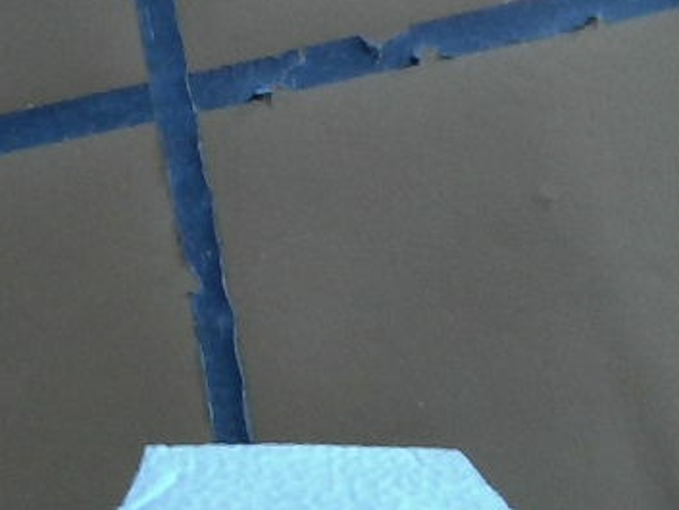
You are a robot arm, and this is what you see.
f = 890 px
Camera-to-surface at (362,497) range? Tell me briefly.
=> Maybe 10.2cm.
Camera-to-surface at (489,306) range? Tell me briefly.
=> Maybe 21.0cm.
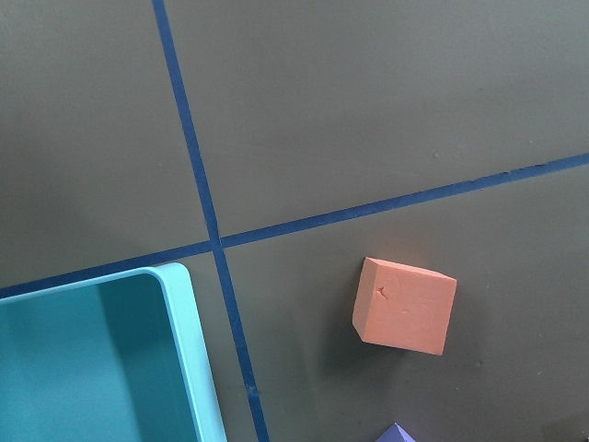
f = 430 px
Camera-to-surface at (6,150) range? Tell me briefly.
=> Maybe 36.9cm.
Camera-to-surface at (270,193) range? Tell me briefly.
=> Maybe 37.9cm.
